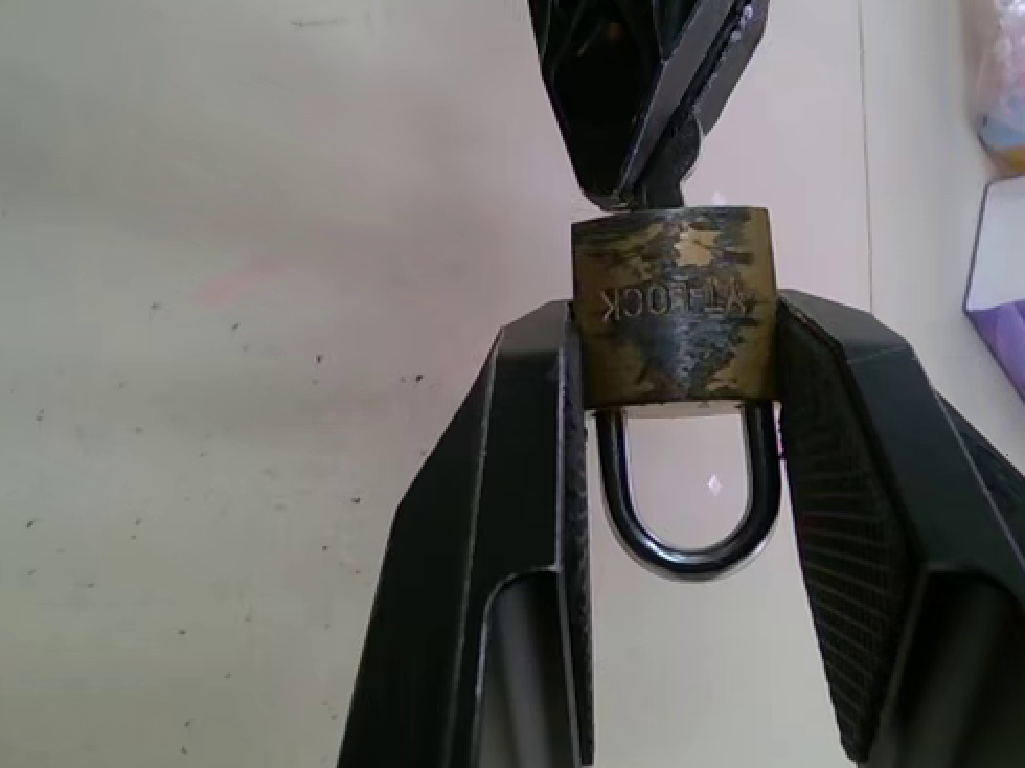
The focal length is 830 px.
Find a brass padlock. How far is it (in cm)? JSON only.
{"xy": [676, 283], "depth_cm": 9.4}
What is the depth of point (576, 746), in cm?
6.7
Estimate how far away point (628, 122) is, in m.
0.11
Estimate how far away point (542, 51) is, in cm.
11.5
